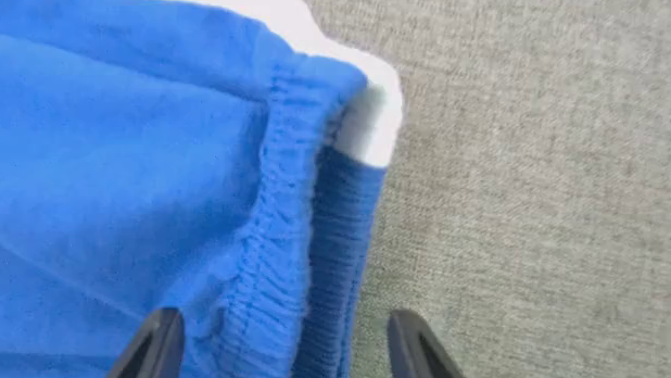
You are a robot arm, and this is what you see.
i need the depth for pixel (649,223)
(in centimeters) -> 15.0 centimetres
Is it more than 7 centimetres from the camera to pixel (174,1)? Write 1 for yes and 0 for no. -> 1
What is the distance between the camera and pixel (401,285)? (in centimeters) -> 14.4 centimetres
